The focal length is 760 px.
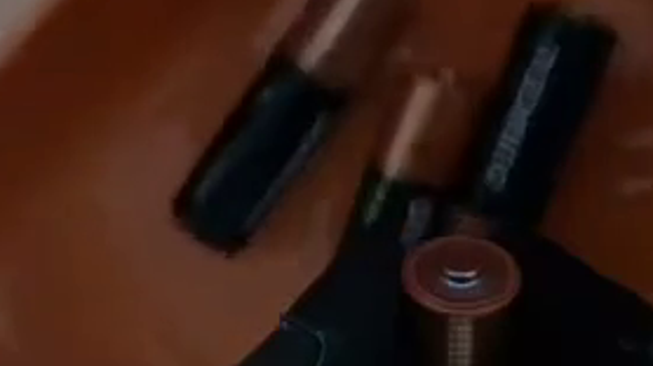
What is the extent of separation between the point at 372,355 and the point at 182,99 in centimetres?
7.4

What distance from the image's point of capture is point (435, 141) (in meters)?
0.11

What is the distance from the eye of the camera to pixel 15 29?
0.14 m

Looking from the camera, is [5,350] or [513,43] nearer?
[513,43]

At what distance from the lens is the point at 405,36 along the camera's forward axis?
0.12 m

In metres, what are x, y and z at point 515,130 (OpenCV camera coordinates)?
(0.028, -0.008, 0.109)

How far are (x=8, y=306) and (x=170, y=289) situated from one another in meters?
0.04

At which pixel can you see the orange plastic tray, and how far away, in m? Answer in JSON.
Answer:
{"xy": [92, 256], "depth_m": 0.141}

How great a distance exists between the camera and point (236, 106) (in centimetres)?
12.7

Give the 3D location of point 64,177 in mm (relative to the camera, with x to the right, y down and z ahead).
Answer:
(-46, -1, 139)

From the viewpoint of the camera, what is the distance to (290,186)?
4.84 inches

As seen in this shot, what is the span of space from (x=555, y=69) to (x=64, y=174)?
0.286ft

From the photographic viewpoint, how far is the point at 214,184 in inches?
4.71

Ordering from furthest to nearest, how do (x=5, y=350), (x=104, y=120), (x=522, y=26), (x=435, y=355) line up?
(x=5, y=350)
(x=104, y=120)
(x=522, y=26)
(x=435, y=355)

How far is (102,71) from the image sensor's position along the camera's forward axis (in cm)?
13.3

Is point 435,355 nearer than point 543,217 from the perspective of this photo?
Yes

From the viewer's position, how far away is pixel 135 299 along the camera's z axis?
0.14 m
